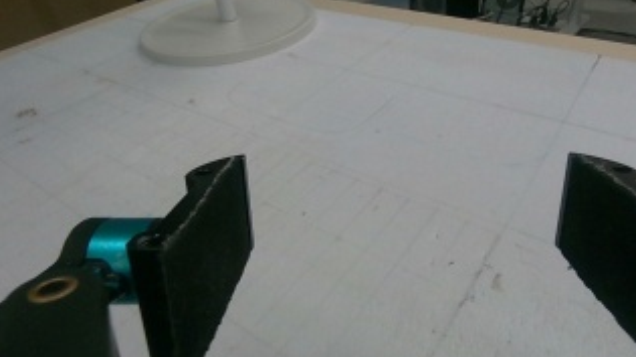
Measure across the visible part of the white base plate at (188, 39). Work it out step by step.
Actual span ≈ 19.6 cm
Edges: (142, 45), (313, 15)
Span in the image = √((313 − 142)² + (45 − 15)²) = 174 px
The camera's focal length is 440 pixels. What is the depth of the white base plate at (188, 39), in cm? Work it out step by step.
Distance from the camera = focal length × actual span / span in the image = 440 × 19.6 / 174 = 49.6 cm
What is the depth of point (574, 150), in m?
0.30
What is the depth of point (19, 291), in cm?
6.1
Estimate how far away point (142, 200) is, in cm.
29.3
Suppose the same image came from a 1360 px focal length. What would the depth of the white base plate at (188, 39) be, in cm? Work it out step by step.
Distance from the camera = focal length × actual span / span in the image = 1360 × 19.6 / 174 = 153.2 cm
